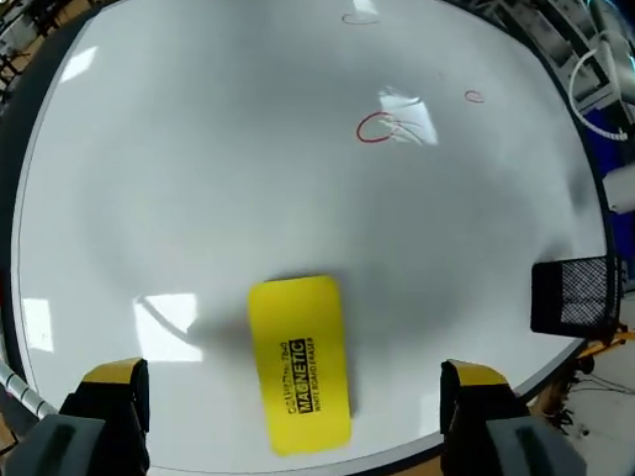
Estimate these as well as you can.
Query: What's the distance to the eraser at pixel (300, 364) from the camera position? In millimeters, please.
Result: The eraser at pixel (300, 364) sits 126 millimeters from the camera.
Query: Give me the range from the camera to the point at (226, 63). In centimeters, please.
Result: The point at (226, 63) lies at roughly 17.7 centimeters from the camera.
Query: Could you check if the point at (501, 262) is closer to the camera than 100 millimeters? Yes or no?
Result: no
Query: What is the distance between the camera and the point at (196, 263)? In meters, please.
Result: The camera is separated from the point at (196, 263) by 0.149 meters.
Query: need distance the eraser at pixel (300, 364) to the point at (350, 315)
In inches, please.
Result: The straight-line distance between the eraser at pixel (300, 364) and the point at (350, 315) is 1.9 inches.
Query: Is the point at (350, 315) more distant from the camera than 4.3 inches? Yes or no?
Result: yes
